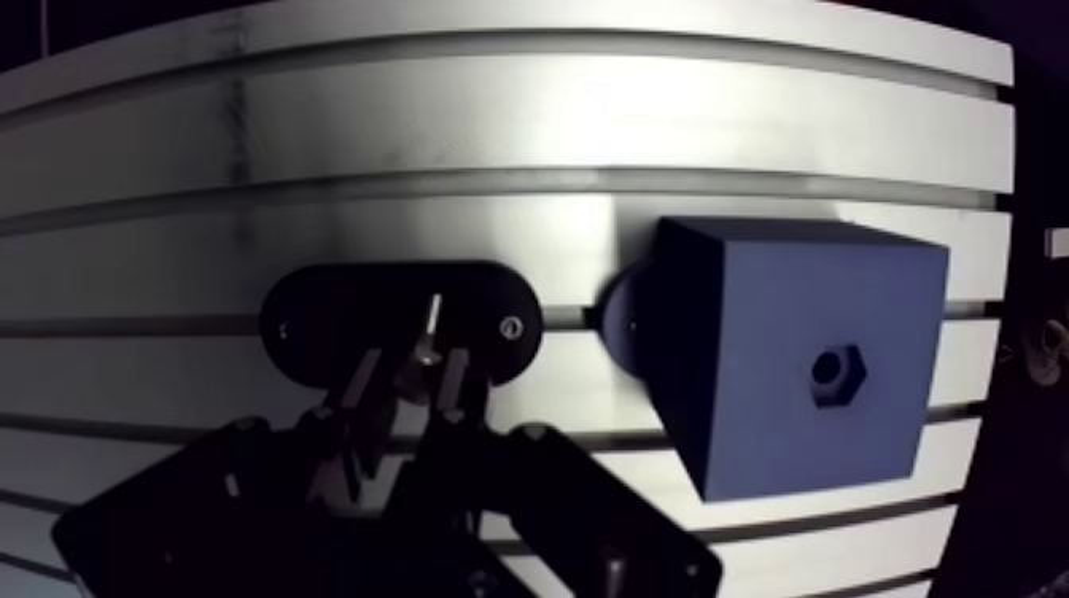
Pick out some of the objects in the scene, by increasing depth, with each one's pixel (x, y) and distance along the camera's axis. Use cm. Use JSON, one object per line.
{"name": "blue cube block", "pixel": [775, 357], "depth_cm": 15.1}
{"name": "metal bolt", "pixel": [423, 352], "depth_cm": 17.9}
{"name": "black oval plate", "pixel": [315, 314], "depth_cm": 20.7}
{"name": "metal bolt", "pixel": [511, 326], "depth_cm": 21.2}

